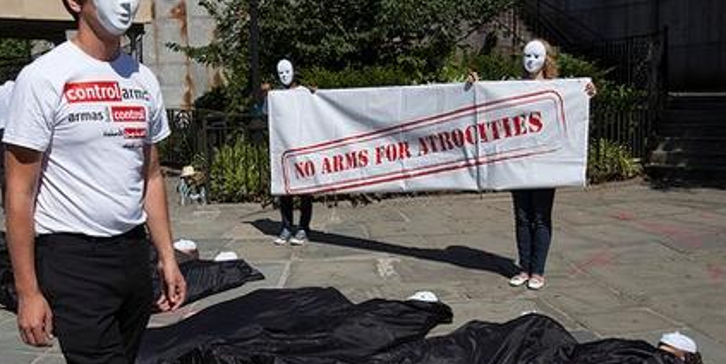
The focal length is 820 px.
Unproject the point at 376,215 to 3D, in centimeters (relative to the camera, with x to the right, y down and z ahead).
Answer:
(16, 41, 998)

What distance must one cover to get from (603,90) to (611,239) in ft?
16.7

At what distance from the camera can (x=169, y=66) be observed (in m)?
19.0

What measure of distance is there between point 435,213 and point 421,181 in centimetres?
246

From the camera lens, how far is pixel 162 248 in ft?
9.82

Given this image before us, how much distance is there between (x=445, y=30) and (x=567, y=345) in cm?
940

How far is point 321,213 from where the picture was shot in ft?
33.2

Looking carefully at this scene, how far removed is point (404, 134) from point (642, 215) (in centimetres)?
352

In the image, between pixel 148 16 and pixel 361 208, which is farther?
pixel 148 16

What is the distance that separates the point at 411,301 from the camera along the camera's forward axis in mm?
5476

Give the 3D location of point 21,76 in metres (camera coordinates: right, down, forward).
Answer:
(-1.09, -0.34, 2.55)

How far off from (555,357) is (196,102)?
1527 centimetres

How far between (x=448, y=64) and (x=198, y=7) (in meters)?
7.57

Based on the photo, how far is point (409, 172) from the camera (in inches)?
304

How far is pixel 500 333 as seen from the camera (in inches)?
187

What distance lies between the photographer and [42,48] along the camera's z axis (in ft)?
70.1

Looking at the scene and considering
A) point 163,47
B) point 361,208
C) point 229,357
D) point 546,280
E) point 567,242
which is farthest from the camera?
point 163,47

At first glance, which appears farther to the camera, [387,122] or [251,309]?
[387,122]

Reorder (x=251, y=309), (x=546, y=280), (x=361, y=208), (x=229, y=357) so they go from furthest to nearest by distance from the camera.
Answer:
(x=361, y=208)
(x=546, y=280)
(x=251, y=309)
(x=229, y=357)

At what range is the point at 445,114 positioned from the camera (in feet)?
24.6

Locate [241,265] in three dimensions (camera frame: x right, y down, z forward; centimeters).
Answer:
(-103, 70, 684)

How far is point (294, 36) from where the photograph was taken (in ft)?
43.7

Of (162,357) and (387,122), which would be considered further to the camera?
(387,122)
